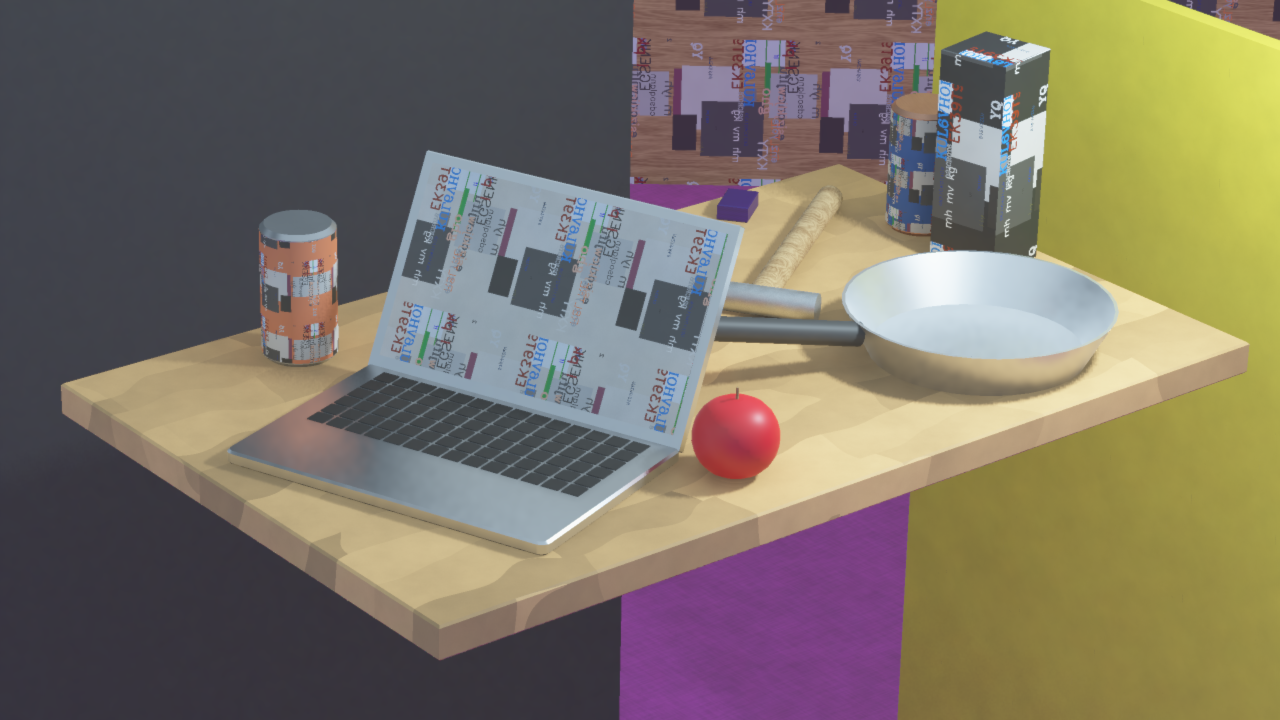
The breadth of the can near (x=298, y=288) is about 0.07 m.
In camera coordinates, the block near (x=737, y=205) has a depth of 3.47 m.
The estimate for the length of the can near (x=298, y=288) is 0.13 m.
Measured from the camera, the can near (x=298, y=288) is 3.11 m away.
